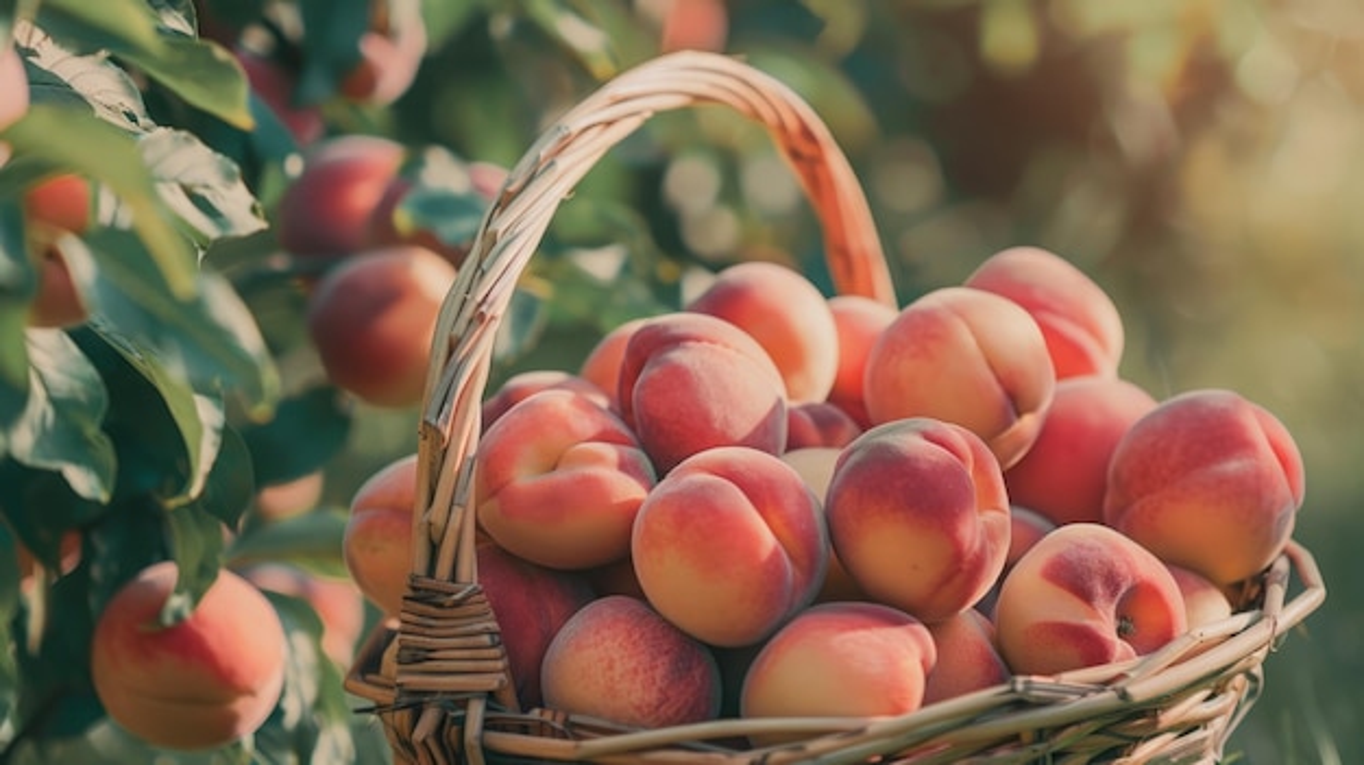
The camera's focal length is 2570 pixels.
how far between the peach at (920, 515) and the pile of peaches at (850, 502)
30 mm.
Depth estimate for the green leaf at (177, 323), please.
886 mm.
If I'm looking through this camera, how far away is the peach at (920, 515)?
939 mm.
